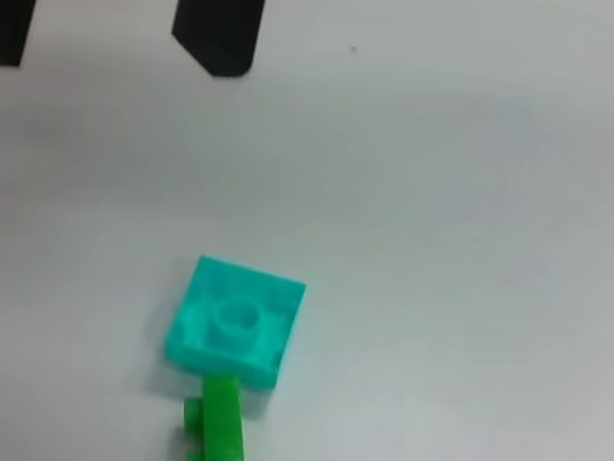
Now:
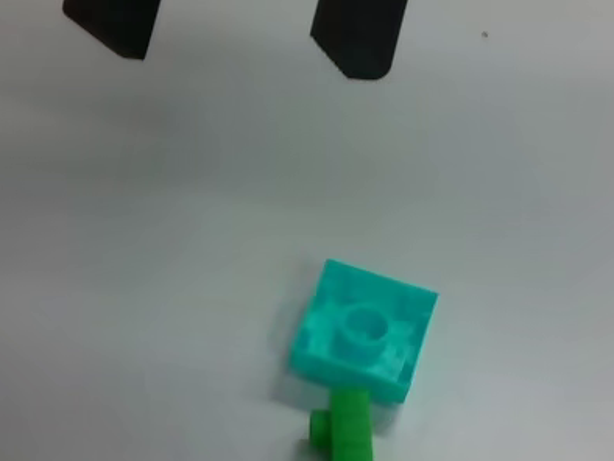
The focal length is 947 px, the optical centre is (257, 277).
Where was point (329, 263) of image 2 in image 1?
[202, 260]
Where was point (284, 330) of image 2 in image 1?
[160, 326]
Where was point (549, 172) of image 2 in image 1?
[410, 172]
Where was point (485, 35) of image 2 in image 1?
[351, 48]
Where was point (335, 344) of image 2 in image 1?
[210, 336]
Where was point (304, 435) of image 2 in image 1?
[179, 422]
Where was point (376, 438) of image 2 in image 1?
[246, 421]
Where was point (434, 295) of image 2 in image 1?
[302, 286]
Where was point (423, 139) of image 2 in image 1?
[293, 145]
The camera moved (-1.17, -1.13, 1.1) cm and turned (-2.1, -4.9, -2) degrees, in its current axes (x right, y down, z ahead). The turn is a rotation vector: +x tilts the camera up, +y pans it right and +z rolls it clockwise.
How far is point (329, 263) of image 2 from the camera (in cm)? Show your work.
In image 1: (202, 260)
Lens distortion: small
With the camera's turn undone = (202, 260) rotated by (2.1, 4.9, 2) degrees = (284, 225)
Parallax in x = 284 - 329 = -45 px
Pixels from centre = 284 - 257 = 27 px
Depth = (focal length * move right - pixels from centre * move ahead) / parallax = (947 * (-1.17) - 27 * 1.1) / (-45) = (-1107.99 - 29.7) / (-45) = -1137.69 / (-45) = 25.3 cm
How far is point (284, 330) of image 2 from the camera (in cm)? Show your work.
In image 1: (160, 326)
Lens distortion: small
With the camera's turn undone = (160, 326) rotated by (2.1, 4.9, 2) degrees = (240, 289)
Parallax in x = 240 - 284 = -44 px
Pixels from centre = 240 - 257 = -17 px
Depth = (focal length * move right - pixels from centre * move ahead) / parallax = (947 * (-1.17) - (-17) * 1.1) / (-44) = (-1107.99 - (-18.7)) / (-44) = -1089.29 / (-44) = 24.8 cm
